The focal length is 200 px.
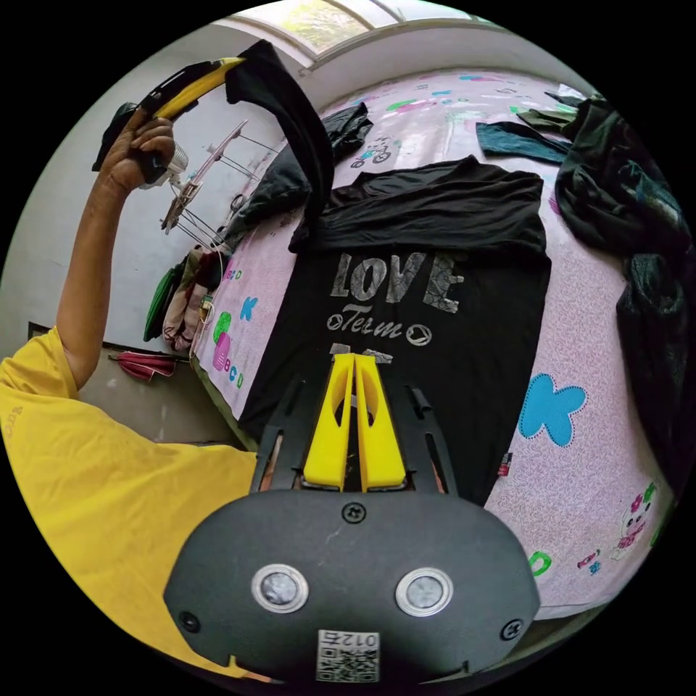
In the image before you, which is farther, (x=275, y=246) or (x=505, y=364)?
(x=275, y=246)

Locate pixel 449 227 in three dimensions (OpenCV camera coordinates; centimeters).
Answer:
(16.0, -20.4, 26.8)

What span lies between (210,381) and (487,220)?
928mm

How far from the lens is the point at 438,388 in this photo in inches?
9.71

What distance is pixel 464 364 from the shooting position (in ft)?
0.771

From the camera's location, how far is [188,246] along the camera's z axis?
1094mm

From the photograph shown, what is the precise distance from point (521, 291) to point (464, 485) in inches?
10.20

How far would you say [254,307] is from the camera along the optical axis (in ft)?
1.862

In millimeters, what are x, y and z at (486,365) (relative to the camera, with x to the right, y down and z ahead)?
(169, 13, 219)

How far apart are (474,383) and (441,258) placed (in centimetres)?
18.8

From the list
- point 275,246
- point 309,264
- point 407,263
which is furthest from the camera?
point 275,246

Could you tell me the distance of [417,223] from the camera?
29.6 cm

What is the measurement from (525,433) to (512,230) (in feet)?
0.928

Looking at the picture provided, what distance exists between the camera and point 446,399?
0.783 feet

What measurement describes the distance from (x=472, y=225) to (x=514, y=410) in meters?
0.277

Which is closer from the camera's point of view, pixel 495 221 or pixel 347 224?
pixel 495 221

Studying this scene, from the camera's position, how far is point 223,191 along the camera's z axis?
1.137 metres

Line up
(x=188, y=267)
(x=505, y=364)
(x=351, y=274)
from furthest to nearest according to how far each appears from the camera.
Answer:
(x=188, y=267)
(x=351, y=274)
(x=505, y=364)

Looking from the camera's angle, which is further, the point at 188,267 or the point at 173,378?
the point at 173,378

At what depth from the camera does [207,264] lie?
0.869 m

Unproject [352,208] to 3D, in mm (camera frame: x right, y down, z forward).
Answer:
(7, -341, 406)

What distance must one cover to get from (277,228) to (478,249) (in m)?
0.655

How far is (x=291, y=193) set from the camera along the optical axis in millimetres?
488
